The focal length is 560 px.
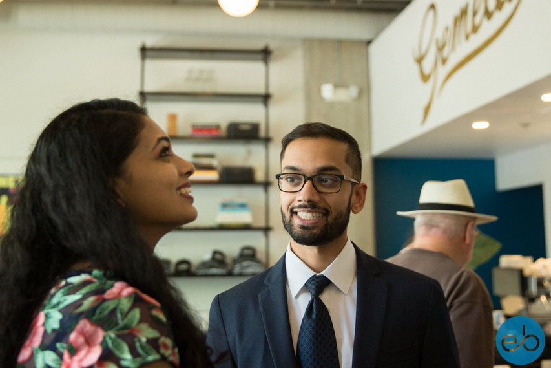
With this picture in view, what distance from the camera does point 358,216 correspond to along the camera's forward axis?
534cm

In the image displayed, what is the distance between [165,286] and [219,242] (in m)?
4.42

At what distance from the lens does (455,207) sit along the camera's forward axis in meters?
2.47

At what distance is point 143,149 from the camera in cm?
101

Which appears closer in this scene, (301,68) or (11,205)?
(11,205)

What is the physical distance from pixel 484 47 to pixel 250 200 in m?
2.76

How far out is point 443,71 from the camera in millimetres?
3835

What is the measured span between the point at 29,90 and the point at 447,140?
3792mm

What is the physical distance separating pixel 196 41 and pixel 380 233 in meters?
2.61

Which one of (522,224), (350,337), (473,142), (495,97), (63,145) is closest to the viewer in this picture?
(63,145)

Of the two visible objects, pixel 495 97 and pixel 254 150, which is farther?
pixel 254 150

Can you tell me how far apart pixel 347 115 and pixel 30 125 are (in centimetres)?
297

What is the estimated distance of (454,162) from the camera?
575 centimetres

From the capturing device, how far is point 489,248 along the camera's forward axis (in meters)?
4.09

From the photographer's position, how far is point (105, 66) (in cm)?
536

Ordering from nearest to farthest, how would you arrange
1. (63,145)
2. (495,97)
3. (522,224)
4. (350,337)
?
(63,145) → (350,337) → (495,97) → (522,224)

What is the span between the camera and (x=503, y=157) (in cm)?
569

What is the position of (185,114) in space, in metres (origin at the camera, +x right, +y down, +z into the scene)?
(-0.86, -0.66, 5.39)

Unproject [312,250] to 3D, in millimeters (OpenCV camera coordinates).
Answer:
(101, 178, 1502)

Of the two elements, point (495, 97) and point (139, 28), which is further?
point (139, 28)

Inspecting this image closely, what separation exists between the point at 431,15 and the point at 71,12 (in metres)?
2.97

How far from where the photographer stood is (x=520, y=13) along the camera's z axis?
2892 millimetres

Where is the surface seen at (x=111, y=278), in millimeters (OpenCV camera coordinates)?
(-254, 146, 872)
